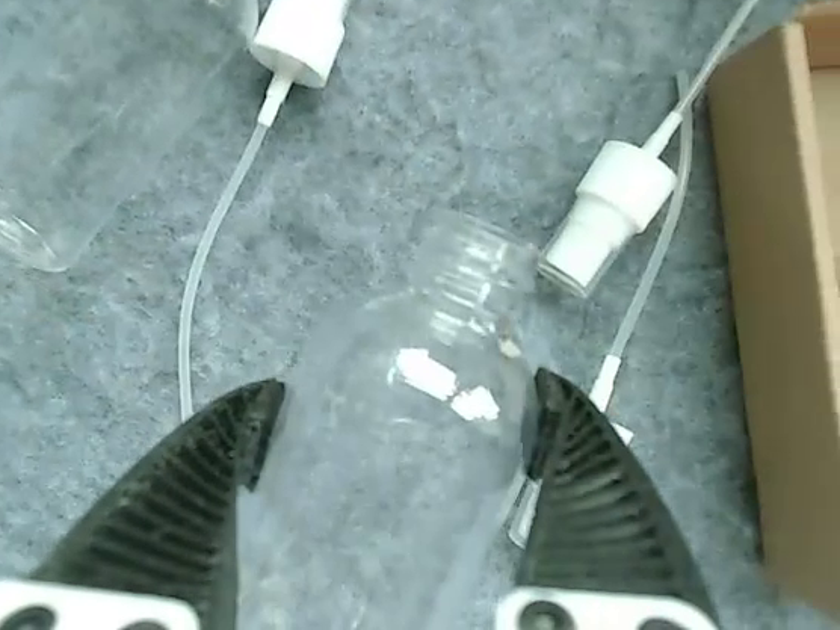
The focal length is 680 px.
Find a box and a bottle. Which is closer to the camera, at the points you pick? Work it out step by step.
Box: at (774, 94), depth: about 17.8 cm
Bottle: at (76, 120), depth: about 20.4 cm
Compare the depths: 17.8 < 20.4
Answer: box
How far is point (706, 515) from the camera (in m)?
0.202
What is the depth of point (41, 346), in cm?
19.9
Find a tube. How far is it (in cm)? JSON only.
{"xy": [254, 145], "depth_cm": 20.1}
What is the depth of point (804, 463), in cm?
17.6
